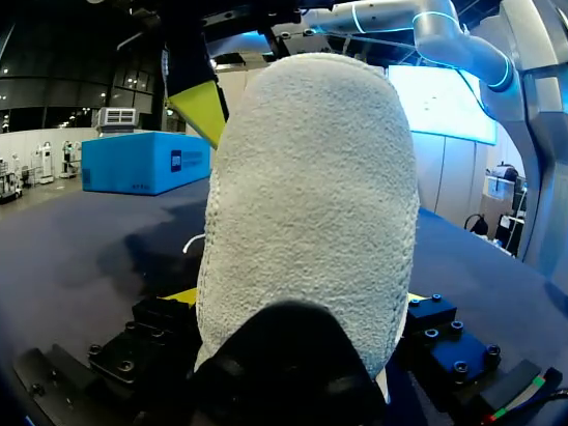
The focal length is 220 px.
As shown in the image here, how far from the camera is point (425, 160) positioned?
6.426 ft

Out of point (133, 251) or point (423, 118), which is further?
point (423, 118)

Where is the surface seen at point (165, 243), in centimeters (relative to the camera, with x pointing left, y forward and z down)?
(13.5, 22.1, 3.5)

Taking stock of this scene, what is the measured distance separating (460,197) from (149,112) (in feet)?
22.848

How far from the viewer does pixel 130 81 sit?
154.03 inches

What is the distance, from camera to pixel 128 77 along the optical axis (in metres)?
3.790

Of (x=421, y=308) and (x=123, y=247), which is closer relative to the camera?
(x=421, y=308)

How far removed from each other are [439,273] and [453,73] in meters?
2.074

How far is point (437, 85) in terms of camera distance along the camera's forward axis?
132.0cm

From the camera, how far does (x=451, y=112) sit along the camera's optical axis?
4.316 feet

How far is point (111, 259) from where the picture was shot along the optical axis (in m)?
0.165

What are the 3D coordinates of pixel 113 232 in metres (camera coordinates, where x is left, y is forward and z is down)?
(0.225, 0.223, 0.028)

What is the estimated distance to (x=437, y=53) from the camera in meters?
0.288

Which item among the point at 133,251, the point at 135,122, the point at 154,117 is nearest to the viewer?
the point at 133,251

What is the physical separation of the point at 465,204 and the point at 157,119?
22.767ft

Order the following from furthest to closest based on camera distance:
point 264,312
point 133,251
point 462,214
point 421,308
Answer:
1. point 462,214
2. point 133,251
3. point 421,308
4. point 264,312

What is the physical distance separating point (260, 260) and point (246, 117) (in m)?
0.039

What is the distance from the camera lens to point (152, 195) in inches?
16.89

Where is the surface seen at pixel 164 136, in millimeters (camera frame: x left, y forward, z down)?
(280, 431, -173)

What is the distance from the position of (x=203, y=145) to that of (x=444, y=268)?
72.3 centimetres

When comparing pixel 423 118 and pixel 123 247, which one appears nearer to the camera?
pixel 123 247

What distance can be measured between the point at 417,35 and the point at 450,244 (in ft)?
1.452

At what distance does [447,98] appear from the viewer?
1.303 metres
